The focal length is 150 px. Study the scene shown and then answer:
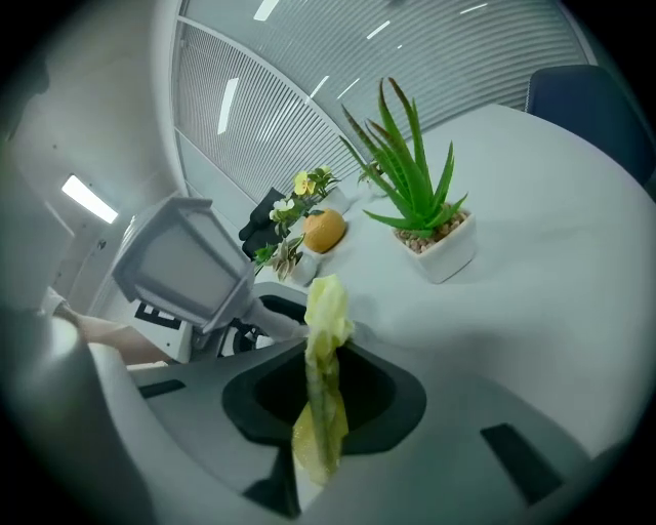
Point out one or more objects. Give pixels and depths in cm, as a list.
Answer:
- white pot [447,256]: 8.8 cm
- yellow cloth [323,359]: 8.8 cm

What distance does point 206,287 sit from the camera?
65mm

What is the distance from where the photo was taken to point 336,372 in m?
0.091

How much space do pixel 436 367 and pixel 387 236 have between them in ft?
0.550

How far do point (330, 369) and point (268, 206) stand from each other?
1.160m

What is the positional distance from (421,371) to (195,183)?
9.223 feet

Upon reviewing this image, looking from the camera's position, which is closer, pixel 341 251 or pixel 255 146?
pixel 341 251

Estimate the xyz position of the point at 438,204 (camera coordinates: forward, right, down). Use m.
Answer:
(0.078, 0.067, -0.034)

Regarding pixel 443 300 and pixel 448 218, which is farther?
pixel 443 300

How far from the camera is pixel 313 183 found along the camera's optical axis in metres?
0.342

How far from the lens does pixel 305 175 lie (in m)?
0.340

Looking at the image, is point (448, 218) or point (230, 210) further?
point (230, 210)

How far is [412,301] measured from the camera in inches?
4.85

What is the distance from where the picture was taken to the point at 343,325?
9.6cm

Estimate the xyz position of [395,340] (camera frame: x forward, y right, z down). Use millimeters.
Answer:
(111, 56, 65)

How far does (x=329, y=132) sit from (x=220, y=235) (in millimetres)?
792

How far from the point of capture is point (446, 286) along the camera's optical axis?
0.108m

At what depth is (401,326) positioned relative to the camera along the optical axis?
0.116 m
